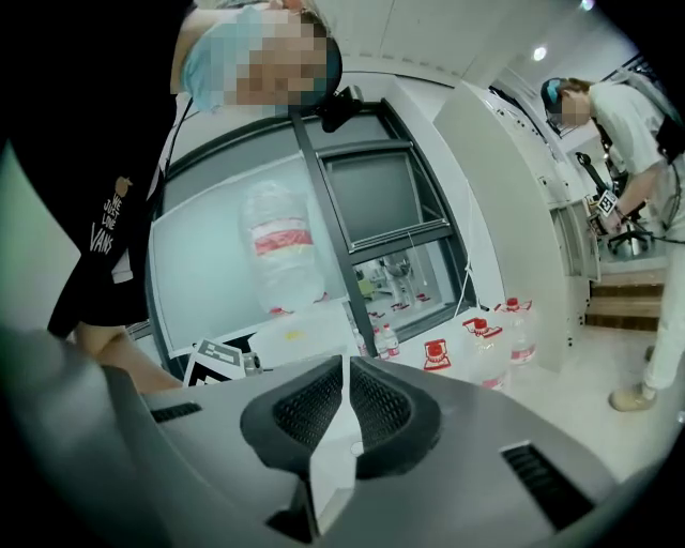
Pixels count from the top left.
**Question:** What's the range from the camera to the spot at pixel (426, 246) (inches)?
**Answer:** 62.4 in.

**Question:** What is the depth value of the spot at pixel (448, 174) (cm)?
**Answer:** 100.4 cm.

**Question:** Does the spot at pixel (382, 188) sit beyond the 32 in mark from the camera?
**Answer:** Yes.

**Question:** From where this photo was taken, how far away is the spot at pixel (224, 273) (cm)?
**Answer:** 107.3 cm.

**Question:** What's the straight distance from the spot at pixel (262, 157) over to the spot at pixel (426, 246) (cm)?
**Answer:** 186.8 cm.

